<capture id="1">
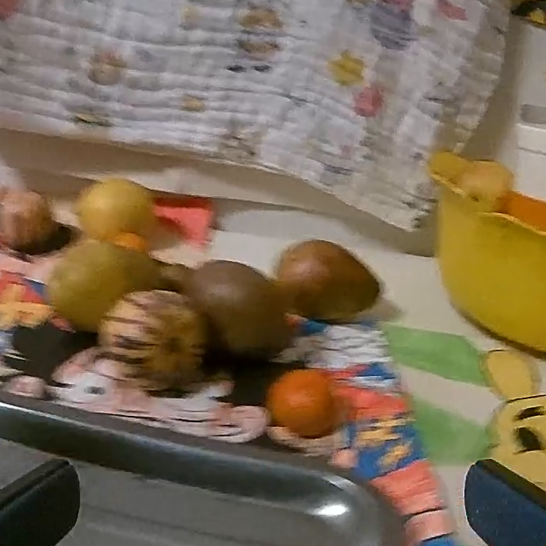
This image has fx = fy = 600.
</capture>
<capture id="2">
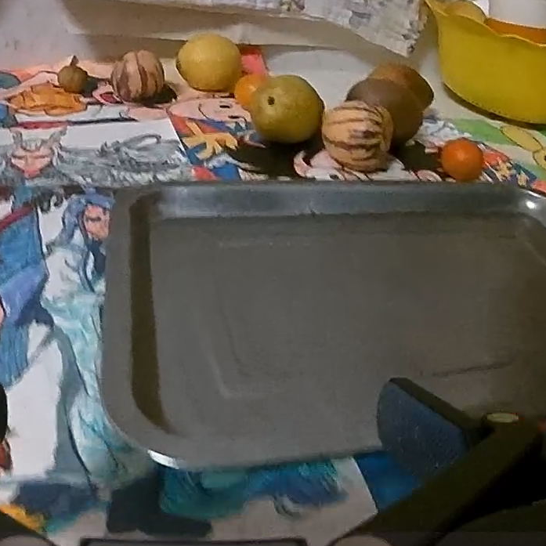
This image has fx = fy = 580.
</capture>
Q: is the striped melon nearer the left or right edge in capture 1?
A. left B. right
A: A. left
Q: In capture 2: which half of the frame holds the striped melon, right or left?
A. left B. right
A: B. right
